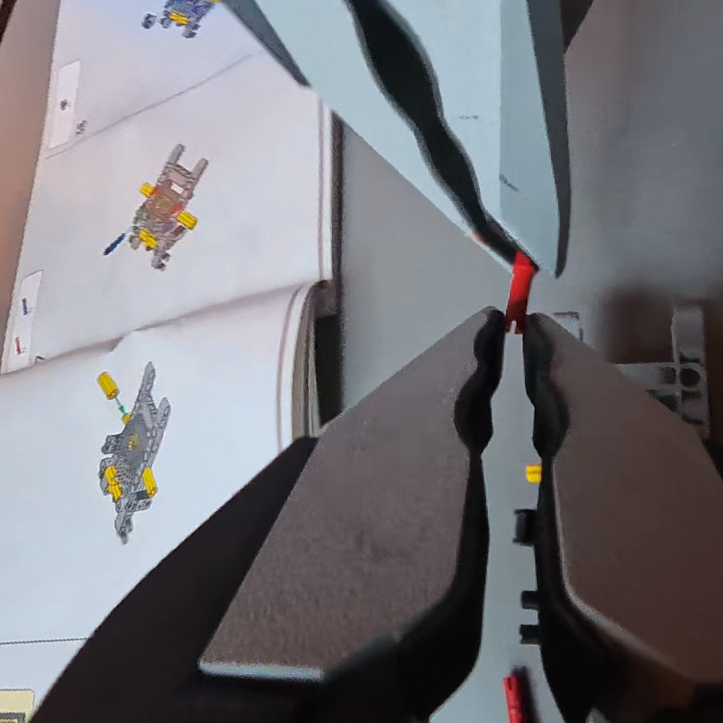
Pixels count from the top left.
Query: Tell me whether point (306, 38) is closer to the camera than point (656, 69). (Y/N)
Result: Y
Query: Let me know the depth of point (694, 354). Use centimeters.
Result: 15.2
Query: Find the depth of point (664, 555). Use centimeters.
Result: 7.0
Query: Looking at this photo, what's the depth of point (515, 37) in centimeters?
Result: 10.8
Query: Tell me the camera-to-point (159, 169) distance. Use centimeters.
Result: 32.9
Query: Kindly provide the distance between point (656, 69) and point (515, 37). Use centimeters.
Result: 11.7
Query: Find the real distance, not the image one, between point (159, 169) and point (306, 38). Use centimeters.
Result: 20.4
